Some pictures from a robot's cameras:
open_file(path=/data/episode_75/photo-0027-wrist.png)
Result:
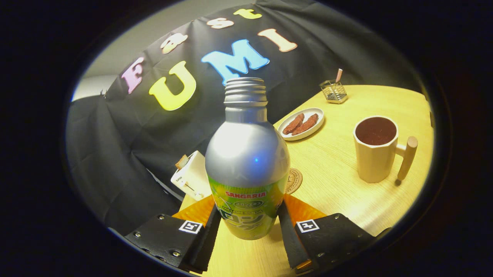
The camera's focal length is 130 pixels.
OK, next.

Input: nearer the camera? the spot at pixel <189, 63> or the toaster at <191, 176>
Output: toaster at <191, 176>
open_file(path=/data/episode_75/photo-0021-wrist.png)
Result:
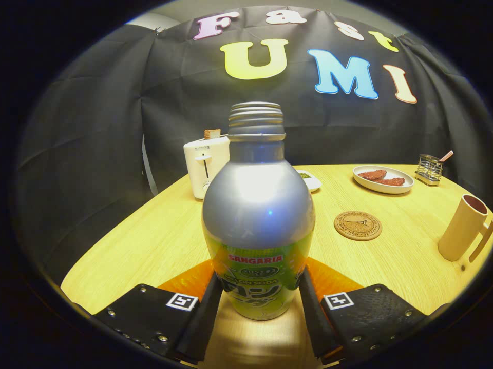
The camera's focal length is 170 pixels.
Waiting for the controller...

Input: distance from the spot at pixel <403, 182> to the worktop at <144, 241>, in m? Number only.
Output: 0.624
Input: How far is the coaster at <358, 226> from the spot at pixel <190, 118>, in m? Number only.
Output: 0.722
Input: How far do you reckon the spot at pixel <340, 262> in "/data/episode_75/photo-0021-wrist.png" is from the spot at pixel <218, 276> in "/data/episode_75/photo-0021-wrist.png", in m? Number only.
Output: 0.152
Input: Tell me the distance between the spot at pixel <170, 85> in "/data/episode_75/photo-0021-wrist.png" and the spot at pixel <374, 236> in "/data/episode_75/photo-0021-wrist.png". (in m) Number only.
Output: 0.931
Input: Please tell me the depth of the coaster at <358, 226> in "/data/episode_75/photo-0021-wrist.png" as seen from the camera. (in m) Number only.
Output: 0.219
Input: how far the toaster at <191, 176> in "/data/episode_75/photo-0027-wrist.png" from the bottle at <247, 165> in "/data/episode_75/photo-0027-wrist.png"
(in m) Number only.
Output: 0.367
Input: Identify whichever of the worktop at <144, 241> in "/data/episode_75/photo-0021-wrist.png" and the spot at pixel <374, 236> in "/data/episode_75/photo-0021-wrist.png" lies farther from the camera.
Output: worktop at <144, 241> in "/data/episode_75/photo-0021-wrist.png"
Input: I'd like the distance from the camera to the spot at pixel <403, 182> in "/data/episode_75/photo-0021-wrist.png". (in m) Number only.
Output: 0.309
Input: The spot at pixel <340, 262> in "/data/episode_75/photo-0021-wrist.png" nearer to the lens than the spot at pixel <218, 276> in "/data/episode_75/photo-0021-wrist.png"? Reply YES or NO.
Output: NO
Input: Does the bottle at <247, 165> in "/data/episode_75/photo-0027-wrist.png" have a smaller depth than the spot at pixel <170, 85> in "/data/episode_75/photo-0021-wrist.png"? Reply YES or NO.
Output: YES
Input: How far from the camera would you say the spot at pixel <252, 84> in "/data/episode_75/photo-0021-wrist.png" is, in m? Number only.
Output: 0.568
